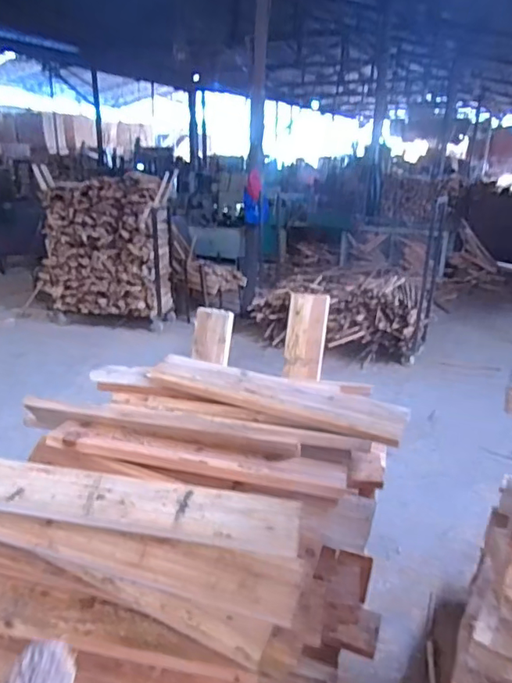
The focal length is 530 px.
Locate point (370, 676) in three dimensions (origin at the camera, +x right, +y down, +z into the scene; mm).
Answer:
(444, 1299, 1996)

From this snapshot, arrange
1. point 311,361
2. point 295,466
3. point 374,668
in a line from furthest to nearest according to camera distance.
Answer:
point 374,668, point 311,361, point 295,466

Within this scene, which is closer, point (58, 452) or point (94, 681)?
point (94, 681)

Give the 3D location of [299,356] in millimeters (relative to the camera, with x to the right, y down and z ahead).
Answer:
(97, 37, 1175)

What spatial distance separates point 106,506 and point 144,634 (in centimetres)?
17.6

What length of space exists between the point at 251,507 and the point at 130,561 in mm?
180

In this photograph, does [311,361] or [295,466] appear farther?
[311,361]

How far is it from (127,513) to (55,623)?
0.17m

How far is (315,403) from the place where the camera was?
36.44 inches

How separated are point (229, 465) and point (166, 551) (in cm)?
16.3

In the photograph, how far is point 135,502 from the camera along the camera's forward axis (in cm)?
74.5

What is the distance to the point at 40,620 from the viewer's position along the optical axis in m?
0.68

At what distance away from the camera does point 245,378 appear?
3.287ft

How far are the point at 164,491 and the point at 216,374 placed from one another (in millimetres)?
303

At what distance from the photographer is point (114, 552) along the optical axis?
0.71 meters

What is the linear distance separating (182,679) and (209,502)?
0.22 metres

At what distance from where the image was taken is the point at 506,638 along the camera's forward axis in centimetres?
36.7

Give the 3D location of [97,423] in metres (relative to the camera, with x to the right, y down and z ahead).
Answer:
(-0.271, 0.143, 0.895)

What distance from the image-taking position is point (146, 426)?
891 millimetres

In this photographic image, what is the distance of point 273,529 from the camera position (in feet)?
2.31

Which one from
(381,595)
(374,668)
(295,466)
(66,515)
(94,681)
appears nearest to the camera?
(94,681)

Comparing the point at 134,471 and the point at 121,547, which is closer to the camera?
the point at 121,547

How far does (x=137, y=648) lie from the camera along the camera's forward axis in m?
0.66
